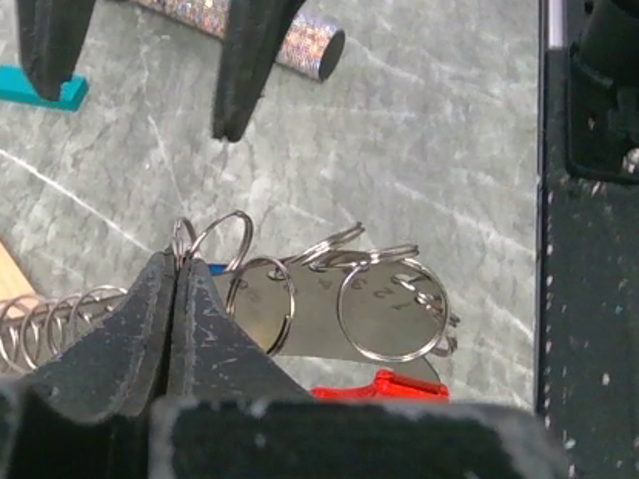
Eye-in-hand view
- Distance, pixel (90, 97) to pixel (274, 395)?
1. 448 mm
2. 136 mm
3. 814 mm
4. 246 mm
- 1
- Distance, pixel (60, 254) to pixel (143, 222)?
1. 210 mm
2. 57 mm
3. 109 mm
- 2
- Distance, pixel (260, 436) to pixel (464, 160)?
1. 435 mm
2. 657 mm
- 1
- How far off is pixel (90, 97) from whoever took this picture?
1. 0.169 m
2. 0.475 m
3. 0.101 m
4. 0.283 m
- 2
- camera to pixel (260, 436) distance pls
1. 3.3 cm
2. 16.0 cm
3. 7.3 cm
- 1
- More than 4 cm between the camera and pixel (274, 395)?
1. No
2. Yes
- 2
